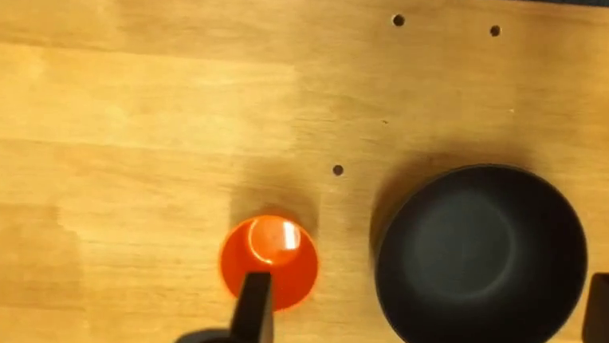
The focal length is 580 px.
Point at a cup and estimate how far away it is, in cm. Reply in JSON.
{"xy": [277, 256], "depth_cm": 52.9}
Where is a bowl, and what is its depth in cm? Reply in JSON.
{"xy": [480, 265], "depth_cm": 52.7}
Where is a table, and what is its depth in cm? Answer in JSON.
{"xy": [51, 142], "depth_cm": 50.2}
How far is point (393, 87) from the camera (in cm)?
49.4
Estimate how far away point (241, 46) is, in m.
0.485
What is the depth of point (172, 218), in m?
0.518
